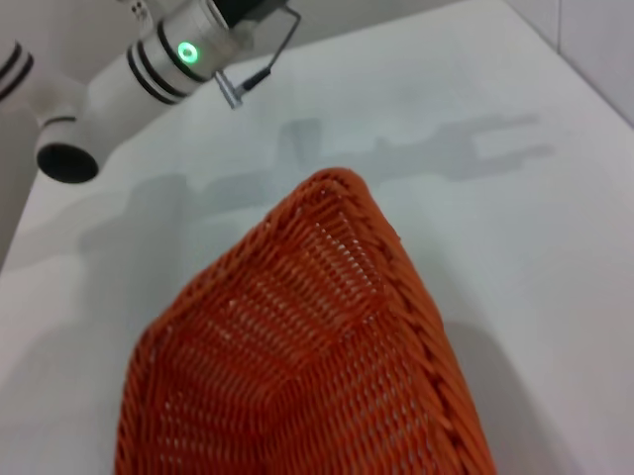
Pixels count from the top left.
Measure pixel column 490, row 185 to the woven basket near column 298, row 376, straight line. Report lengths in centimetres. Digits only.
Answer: 23.8
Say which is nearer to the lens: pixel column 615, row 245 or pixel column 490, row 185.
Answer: pixel column 615, row 245
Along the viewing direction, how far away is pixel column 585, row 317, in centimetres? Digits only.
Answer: 41.6
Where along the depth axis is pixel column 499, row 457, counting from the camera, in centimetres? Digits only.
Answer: 36.3
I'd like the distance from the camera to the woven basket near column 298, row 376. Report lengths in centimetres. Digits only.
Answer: 45.8
